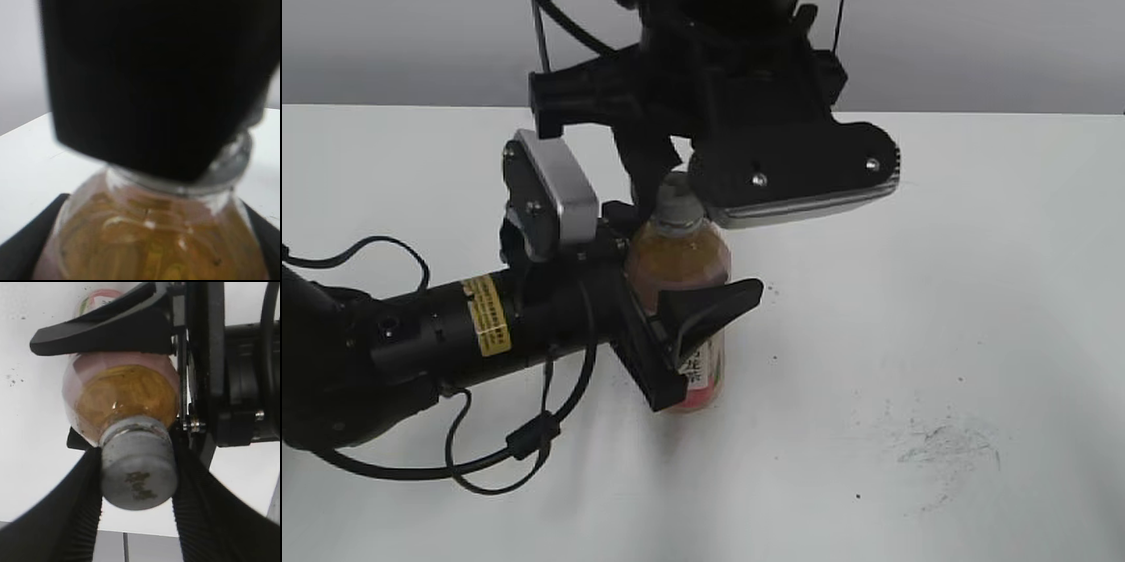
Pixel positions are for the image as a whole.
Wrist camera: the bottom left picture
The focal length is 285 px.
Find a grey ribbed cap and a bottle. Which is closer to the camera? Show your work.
Grey ribbed cap: pixel (138, 469), depth ≈ 10.2 cm
Bottle: pixel (126, 395), depth ≈ 12.4 cm
Compare the depths: 10.2 < 12.4
Closer to the camera: grey ribbed cap
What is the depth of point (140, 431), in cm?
10.9
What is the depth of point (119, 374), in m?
0.127
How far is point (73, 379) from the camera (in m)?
0.134
